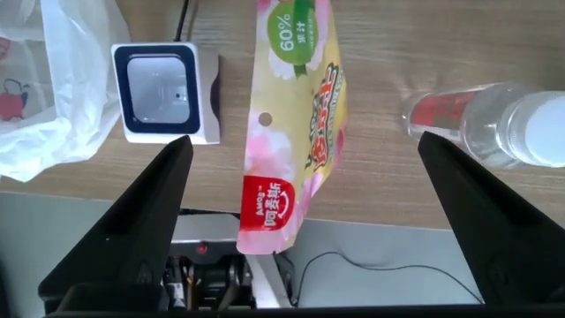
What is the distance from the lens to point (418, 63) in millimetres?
325

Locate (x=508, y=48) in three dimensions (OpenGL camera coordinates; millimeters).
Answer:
(252, 120, -315)

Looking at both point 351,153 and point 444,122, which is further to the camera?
point 351,153

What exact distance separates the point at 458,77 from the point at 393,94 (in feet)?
0.24

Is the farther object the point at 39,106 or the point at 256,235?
the point at 39,106

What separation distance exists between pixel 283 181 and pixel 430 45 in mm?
265

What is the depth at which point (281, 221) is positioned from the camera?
17.6 centimetres

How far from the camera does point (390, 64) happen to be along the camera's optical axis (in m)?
0.33

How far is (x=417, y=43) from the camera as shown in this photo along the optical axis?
323 mm

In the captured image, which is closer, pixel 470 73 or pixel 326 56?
pixel 326 56

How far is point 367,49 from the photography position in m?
0.33

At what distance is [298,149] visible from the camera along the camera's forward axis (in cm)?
17.1

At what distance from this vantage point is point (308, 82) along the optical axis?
0.546ft

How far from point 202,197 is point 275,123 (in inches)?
9.62

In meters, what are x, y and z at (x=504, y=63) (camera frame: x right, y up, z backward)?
(0.250, 0.104, -0.317)

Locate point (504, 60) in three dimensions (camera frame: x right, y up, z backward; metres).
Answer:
(0.250, 0.107, -0.317)

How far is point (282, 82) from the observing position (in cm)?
15.8

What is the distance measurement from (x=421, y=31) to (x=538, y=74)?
13.8cm

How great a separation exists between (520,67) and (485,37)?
0.169 feet

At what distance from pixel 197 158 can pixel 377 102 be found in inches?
9.05

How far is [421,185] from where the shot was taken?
1.133 feet
